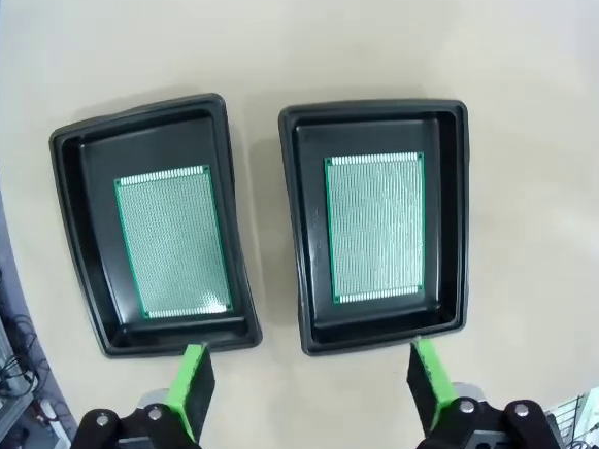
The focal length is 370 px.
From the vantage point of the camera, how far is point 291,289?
0.299 meters

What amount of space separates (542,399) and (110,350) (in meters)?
0.484

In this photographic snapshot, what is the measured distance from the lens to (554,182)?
29.4 centimetres

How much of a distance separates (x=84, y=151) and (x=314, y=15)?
0.683 ft

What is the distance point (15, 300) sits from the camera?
3.763 ft

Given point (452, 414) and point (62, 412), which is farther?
point (62, 412)

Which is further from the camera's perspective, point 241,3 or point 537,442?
point 241,3

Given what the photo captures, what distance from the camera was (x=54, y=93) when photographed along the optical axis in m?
0.248

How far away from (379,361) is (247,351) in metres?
0.121

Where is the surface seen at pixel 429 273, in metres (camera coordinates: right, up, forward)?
(0.111, -0.042, 0.302)

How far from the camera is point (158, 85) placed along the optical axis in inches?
10.06

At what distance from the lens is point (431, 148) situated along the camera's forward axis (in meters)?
0.278

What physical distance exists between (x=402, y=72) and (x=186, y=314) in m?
0.263

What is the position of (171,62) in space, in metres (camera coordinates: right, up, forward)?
(-0.097, 0.123, 0.252)

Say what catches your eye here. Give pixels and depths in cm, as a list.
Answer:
- outer ESD tray (78, 205): 25.3 cm
- inner ESD tray (450, 212): 27.4 cm

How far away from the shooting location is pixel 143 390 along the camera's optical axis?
313 millimetres

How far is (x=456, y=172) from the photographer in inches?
10.16

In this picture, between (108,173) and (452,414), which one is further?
(108,173)
